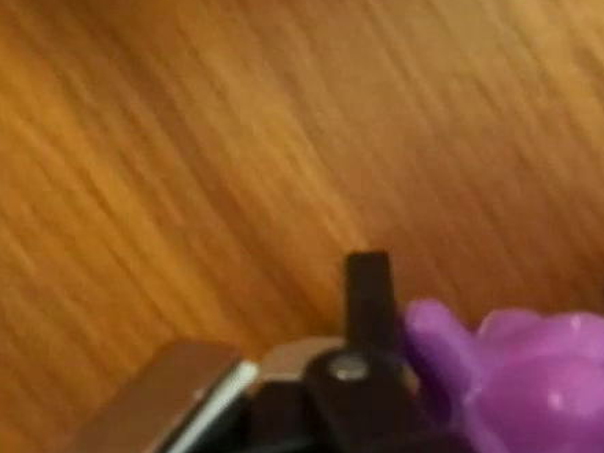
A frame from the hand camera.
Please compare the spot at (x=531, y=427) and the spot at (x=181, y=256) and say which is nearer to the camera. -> spot at (x=531, y=427)
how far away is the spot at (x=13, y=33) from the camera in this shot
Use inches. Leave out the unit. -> 6.9
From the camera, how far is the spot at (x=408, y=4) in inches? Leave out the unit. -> 6.7
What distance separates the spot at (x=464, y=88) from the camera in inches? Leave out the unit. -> 6.7
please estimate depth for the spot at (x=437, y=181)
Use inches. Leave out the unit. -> 6.8
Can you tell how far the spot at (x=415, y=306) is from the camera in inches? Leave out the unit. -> 6.3
